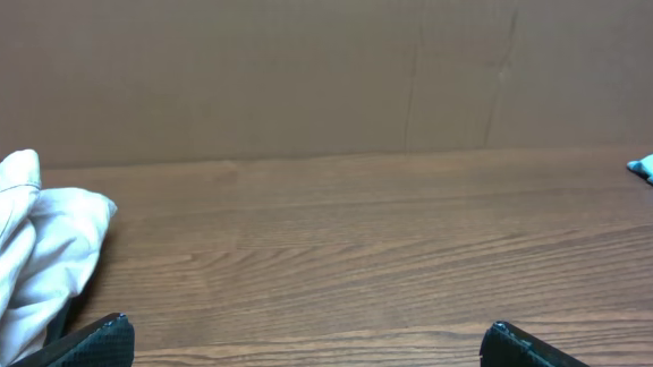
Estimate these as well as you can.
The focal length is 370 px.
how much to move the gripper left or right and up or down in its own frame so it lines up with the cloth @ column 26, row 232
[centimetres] 23 cm to the left, 8 cm down
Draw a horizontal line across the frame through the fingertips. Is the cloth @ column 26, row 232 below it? no
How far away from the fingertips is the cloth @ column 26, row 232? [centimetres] 30 cm
